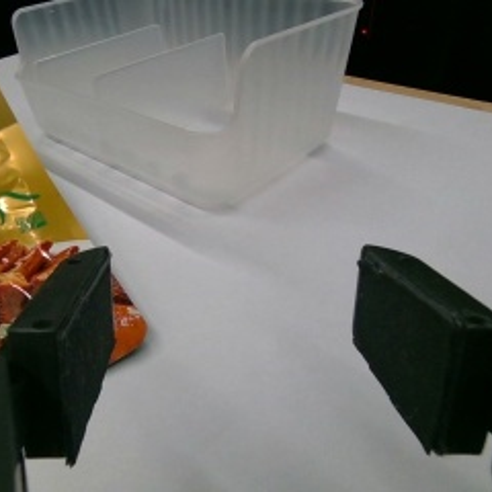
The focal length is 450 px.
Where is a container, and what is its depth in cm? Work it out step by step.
Location: (183, 87)
Edges: (29, 104), (335, 104)
Size in pixels = 335 - 29 = 306 px
Actual size ~ 22.8 cm
Distance from the camera = focal length * actual size / size in pixels = 450 * 22.8 / 306 = 33.5 cm
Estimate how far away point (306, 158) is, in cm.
31.0
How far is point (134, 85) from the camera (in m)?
0.304
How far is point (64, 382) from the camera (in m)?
0.069
